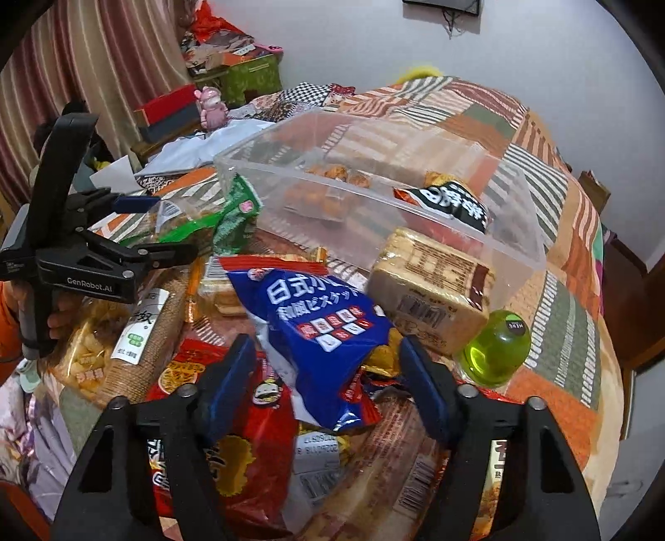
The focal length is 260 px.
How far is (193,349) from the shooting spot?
0.144 meters

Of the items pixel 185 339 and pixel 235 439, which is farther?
pixel 185 339

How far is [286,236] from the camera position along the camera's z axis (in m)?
0.219

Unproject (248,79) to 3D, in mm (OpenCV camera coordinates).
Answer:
(-462, -1182, 1156)

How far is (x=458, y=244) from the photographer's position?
0.134 m

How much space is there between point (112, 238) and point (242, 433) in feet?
1.018

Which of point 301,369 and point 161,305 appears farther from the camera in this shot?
point 161,305

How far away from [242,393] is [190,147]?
87.2 centimetres

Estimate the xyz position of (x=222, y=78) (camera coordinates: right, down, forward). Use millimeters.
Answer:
(-610, -1170, 1093)

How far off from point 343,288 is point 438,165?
0.232m

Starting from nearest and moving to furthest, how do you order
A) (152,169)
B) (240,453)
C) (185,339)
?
(240,453)
(185,339)
(152,169)

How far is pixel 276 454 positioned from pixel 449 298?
111 millimetres

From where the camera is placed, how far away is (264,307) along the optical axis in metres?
0.104

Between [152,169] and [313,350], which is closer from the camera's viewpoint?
[313,350]

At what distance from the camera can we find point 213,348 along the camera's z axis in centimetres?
14.8

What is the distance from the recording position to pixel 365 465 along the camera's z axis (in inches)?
3.48

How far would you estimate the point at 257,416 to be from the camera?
0.317 ft

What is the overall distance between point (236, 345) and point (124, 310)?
112 millimetres

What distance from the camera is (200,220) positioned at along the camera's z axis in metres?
0.183

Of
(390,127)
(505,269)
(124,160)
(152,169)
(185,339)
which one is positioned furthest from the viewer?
(152,169)

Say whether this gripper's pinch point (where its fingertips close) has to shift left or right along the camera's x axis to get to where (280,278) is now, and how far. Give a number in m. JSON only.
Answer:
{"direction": "left", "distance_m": 0.021}

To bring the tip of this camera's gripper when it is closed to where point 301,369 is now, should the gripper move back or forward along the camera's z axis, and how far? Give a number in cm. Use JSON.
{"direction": "back", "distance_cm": 3.6}

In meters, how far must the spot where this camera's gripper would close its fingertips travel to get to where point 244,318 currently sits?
0.067

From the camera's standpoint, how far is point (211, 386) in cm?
7.3

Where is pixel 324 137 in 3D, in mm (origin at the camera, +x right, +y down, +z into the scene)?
(-1, -186, 309)

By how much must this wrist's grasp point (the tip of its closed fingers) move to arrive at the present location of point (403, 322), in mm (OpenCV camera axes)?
(48, -8, 25)

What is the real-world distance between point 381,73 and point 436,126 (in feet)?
4.145
